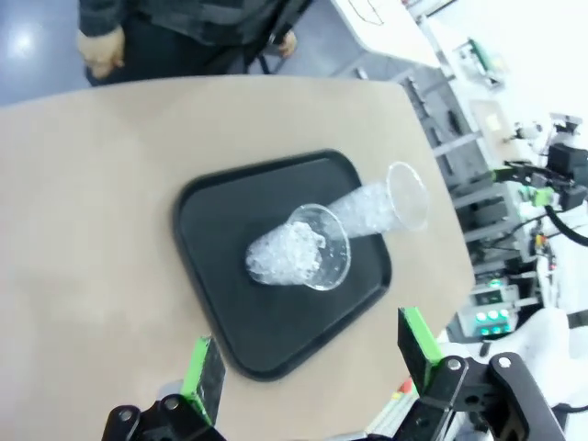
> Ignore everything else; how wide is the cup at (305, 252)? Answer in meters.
Looks like 0.110 meters.
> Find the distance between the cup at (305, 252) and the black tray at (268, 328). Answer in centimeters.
Best guess: 11.6 centimeters.
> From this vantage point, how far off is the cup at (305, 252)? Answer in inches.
I'd estimate 14.5 inches.
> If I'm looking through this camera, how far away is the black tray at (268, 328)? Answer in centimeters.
That's 40.6 centimeters.
